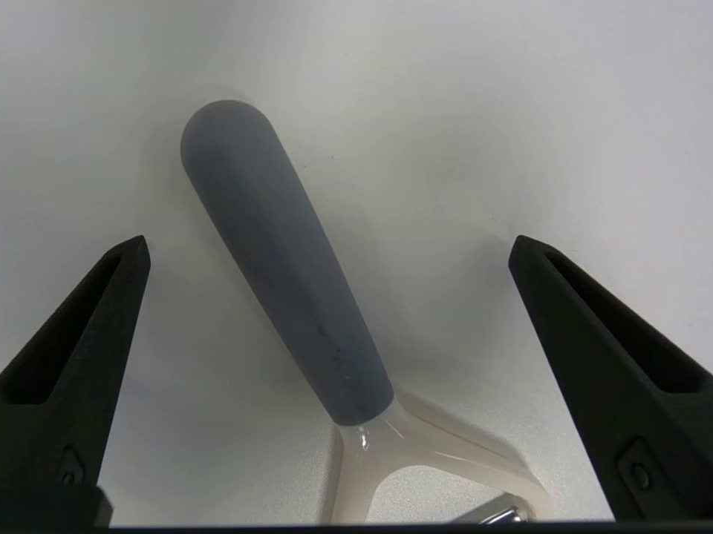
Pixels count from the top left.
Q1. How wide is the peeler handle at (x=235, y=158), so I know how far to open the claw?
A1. About 0.9 inches.

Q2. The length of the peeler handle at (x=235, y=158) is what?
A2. About 3.6 inches.

